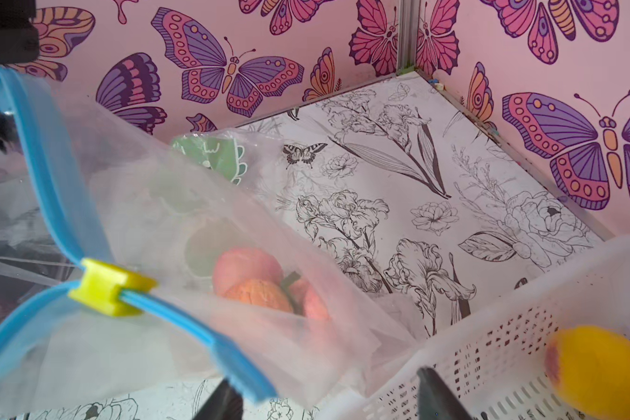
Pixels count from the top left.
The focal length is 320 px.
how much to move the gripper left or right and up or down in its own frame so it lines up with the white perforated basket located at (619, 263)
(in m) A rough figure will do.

0.26 meters to the right, 0.08 meters down.

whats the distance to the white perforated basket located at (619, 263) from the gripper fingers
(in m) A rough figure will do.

Approximately 0.32 meters.

